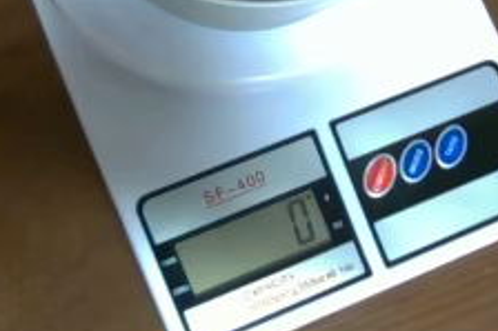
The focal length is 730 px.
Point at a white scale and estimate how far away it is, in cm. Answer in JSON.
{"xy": [316, 149], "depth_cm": 25.3}
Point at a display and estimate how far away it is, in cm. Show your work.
Position in the image: (283, 232)
Endpoints: (185, 268), (322, 216)
Apparent size = sqrt((322 - 185)**2 + (268 - 216)**2) = 147 px
Actual size ~ 5.1 cm
Depth = focal length * actual size / apparent size = 730 * 5.1 / 147 = 25.3 cm
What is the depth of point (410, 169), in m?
0.257
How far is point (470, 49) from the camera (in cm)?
26.2
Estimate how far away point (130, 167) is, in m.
0.244
